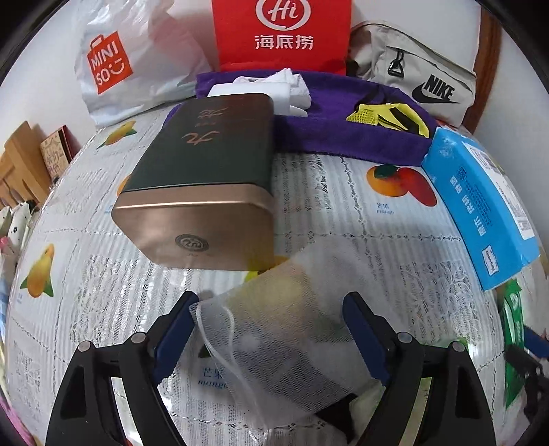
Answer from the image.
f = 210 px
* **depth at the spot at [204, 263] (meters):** 0.120
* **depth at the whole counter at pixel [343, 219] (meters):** 0.149
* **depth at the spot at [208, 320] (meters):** 0.110
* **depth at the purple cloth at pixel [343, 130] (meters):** 0.166
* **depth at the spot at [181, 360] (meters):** 0.097
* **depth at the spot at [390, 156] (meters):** 0.180
